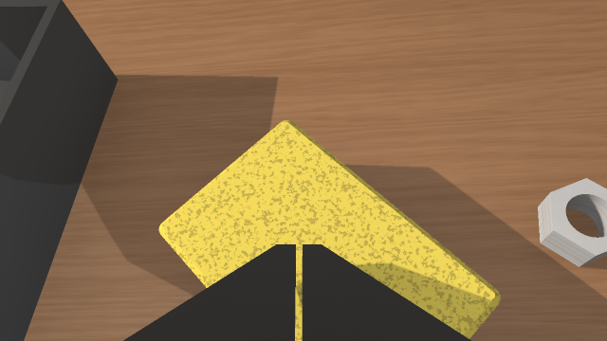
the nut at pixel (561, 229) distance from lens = 160 millimetres.
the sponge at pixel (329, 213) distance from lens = 149 millimetres.
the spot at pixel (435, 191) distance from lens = 186 millimetres.
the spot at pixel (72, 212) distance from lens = 199 millimetres.
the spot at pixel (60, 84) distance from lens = 189 millimetres.
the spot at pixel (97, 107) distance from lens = 215 millimetres.
